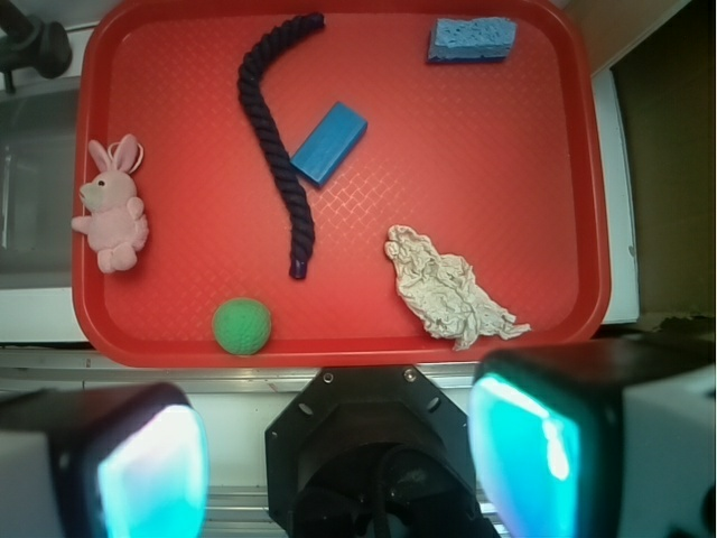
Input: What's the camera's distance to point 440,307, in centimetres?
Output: 26.5 cm, roughly.
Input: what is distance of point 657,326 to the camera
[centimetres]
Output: Depth: 27.9 cm.
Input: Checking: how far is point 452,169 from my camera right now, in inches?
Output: Depth: 11.3 in.
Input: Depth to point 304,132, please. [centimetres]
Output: Depth: 28.4 cm.
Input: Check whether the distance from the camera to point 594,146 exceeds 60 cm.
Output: No
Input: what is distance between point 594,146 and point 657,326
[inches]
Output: Roughly 6.0 in.
